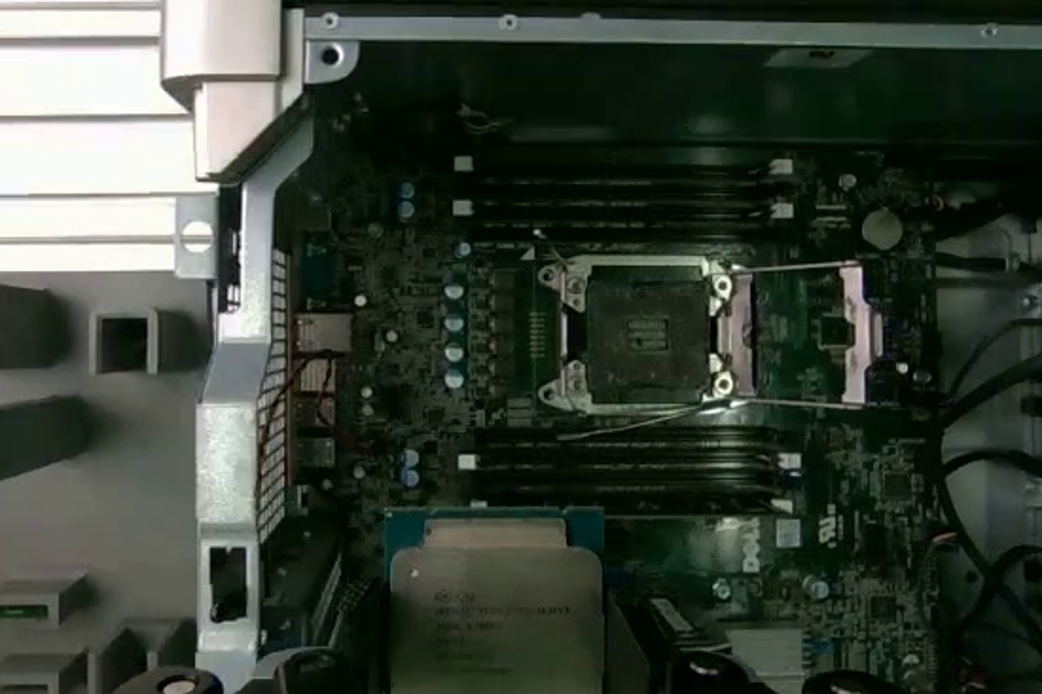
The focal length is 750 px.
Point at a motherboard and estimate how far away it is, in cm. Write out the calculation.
Location: (677, 340)
Edges: (298, 369), (932, 430)
Size in pixels = √((932 − 298)² + (430 − 369)²) = 637 px
Actual size ≈ 30.3 cm
Depth = focal length × actual size / size in pixels = 750 × 30.3 / 637 = 35.7 cm
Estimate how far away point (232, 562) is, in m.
0.203
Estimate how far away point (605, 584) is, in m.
0.151
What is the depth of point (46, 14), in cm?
37.5
